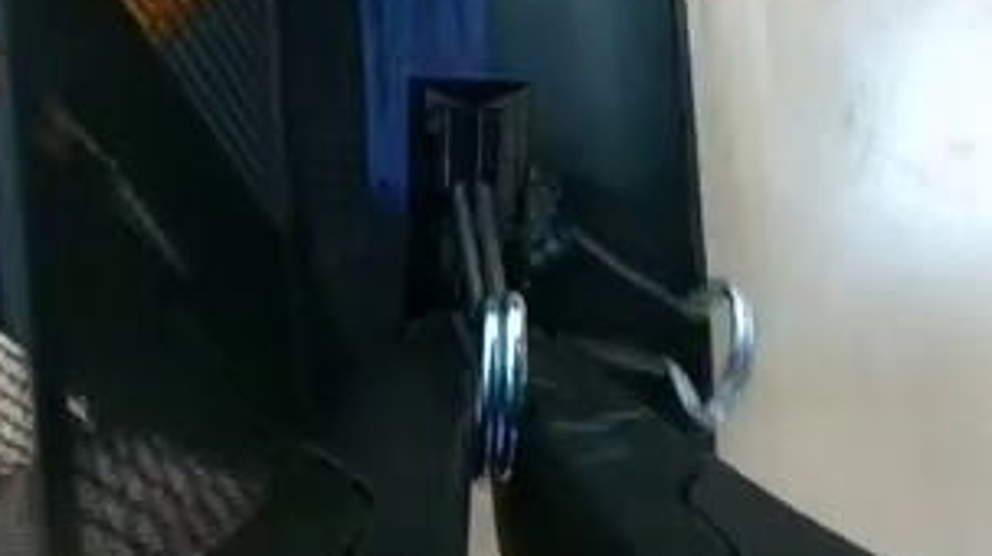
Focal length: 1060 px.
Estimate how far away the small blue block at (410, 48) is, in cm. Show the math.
Physical size ≈ 2.1 cm
Edge pixels: (360, 51), (487, 45)
Apparent size = √((487 − 360)² + (51 − 45)²) = 127 px
Distance = focal length × physical size / apparent size = 1060 × 2.1 / 127 = 17.5 cm
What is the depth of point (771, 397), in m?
0.16
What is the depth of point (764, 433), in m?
0.16
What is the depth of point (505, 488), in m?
0.09
